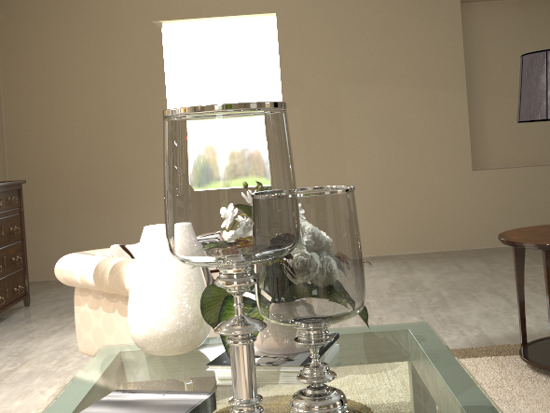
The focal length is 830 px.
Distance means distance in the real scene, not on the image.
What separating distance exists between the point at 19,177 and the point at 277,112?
534cm

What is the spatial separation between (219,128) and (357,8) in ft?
16.8

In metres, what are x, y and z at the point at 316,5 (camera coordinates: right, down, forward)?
(0.32, -1.56, 6.32)

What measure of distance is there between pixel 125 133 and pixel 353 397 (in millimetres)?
2639

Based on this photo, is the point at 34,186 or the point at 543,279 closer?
the point at 543,279

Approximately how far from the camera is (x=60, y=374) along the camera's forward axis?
11.9ft

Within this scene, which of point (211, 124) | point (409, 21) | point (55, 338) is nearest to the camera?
point (211, 124)

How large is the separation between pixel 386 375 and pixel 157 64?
2896 mm

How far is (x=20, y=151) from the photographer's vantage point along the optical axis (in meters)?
6.42

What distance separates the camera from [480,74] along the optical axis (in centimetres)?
649

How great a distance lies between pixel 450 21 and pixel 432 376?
2.68m

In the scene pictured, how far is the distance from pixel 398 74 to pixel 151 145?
200 centimetres

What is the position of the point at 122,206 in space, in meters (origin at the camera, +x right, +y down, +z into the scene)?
(-1.18, 0.00, 6.45)

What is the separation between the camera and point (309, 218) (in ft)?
5.45

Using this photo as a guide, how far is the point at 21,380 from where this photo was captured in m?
3.58

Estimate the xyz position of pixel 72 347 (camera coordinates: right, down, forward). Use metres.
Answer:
(-0.99, 0.69, 4.14)

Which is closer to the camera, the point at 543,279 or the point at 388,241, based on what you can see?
the point at 543,279

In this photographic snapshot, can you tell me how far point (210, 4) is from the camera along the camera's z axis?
6324 mm

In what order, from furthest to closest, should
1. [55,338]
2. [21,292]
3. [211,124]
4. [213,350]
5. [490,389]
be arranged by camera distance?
[213,350]
[21,292]
[55,338]
[490,389]
[211,124]

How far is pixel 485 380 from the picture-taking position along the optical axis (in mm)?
3016

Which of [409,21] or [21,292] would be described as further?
[409,21]

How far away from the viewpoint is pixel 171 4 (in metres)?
6.32

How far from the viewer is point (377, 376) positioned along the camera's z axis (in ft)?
20.0
